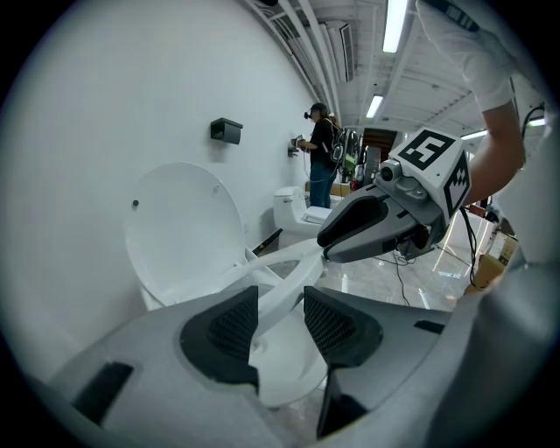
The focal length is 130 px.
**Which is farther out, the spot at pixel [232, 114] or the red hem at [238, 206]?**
I can't find the red hem in this picture.

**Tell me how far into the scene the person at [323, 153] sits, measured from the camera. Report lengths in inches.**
It's about 50in away.

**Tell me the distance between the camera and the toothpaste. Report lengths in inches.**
I can't see the toothpaste here.

